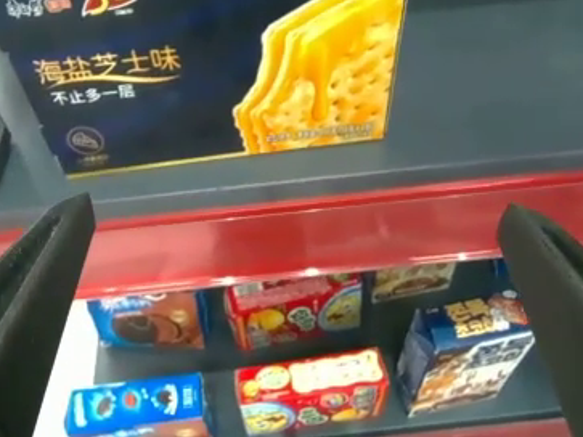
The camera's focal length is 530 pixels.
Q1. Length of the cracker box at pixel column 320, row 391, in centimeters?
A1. 13.7 cm

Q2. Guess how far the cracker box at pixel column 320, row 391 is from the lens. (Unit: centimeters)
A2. 48.4 cm

